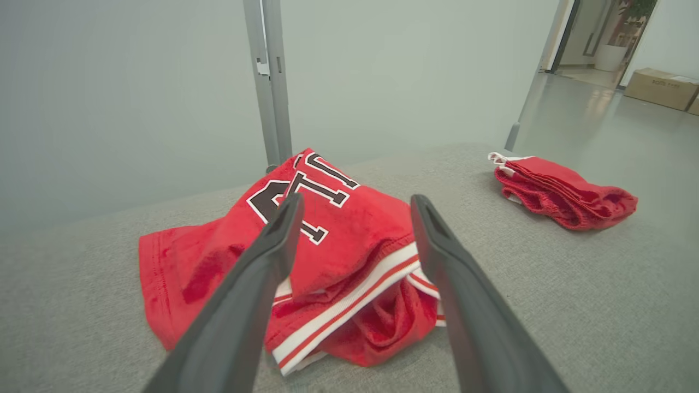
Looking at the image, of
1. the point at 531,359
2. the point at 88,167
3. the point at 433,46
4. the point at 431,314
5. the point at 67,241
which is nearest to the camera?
the point at 531,359

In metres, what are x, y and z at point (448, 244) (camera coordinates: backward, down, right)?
(-0.079, 0.017, 0.030)

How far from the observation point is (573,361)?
20.1 centimetres

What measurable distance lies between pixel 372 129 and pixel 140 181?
622 mm

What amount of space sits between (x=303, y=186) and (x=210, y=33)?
49.0 centimetres

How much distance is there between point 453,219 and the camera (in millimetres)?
333

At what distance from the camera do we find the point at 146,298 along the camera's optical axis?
0.728ft

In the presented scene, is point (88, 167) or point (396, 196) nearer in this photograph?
point (396, 196)

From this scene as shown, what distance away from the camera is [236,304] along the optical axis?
2.49 inches

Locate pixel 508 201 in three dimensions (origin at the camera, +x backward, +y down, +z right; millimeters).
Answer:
(-379, 19, 229)

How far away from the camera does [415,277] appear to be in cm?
19.7

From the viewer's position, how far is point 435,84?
2.772ft

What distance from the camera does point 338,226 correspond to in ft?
0.618

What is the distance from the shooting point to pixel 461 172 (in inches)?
17.69

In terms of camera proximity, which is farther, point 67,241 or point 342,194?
point 67,241

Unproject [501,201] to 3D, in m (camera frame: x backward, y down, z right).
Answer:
(-0.378, 0.019, 0.219)

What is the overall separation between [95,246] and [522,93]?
4.306ft

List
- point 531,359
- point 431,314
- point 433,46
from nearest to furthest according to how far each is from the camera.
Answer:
point 531,359 → point 431,314 → point 433,46

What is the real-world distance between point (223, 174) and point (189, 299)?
1.690 feet

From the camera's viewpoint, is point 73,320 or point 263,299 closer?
point 263,299

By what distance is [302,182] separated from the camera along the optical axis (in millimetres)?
226

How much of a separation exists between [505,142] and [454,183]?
0.936 m

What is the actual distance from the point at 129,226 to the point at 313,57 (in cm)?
52.4
